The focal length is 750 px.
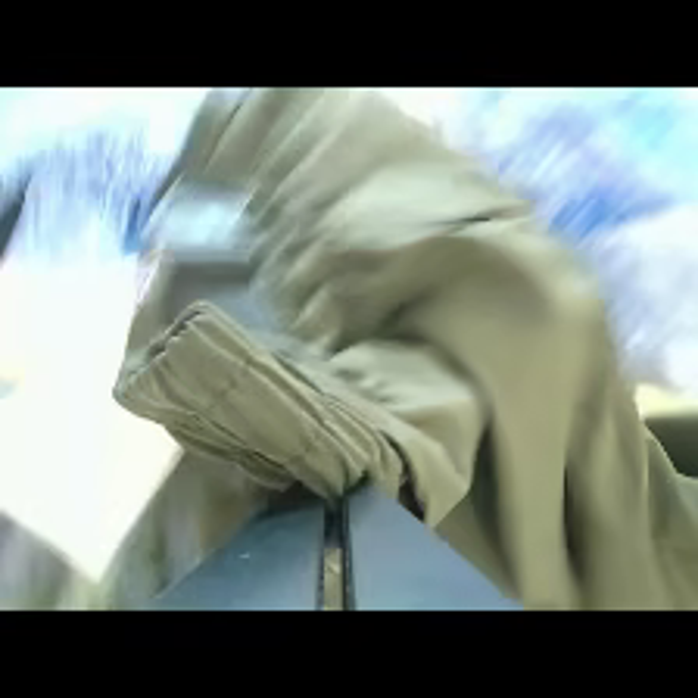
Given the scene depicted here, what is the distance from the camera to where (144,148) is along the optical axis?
0.449m

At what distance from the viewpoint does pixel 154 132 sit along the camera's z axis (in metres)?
0.454

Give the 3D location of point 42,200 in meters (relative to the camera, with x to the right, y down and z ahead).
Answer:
(-0.156, -0.088, 0.412)

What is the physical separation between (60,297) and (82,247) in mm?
33

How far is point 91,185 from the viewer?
0.428m

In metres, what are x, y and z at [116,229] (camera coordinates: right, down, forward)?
(-0.118, -0.075, 0.424)

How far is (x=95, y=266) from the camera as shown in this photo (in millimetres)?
412

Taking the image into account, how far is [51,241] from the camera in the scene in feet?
1.335

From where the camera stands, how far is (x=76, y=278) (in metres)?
0.405

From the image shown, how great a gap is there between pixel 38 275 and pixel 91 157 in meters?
0.082

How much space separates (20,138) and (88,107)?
0.149 ft

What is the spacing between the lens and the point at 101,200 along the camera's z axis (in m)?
0.427

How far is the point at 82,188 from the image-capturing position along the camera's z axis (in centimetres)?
42.4

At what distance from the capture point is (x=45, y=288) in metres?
0.397

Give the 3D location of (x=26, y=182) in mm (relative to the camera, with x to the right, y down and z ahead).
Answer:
(-164, -98, 411)

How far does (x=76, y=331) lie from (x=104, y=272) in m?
0.039
